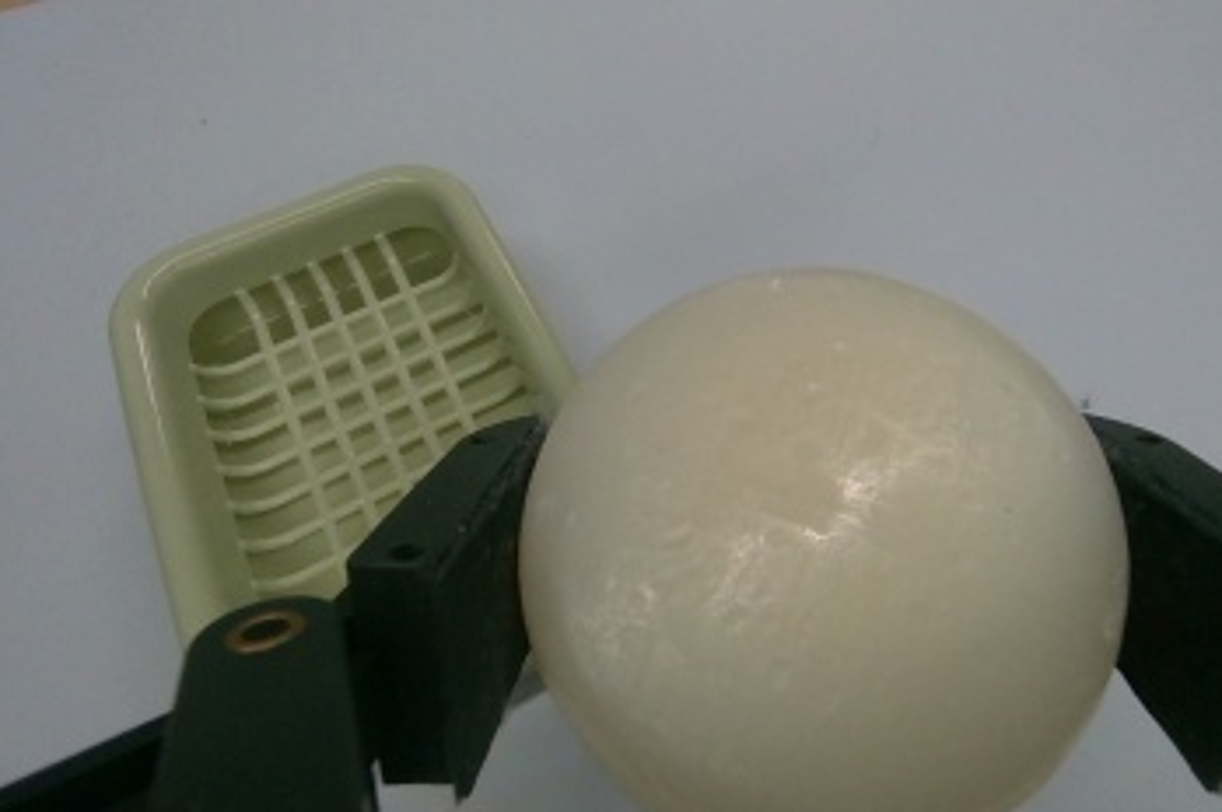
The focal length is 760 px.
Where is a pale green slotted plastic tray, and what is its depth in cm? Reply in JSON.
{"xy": [323, 376], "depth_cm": 17.7}
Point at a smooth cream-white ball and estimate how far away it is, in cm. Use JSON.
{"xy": [824, 561], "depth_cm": 6.9}
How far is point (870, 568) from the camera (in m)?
0.07
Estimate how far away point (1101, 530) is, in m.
0.08
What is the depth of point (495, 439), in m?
0.09
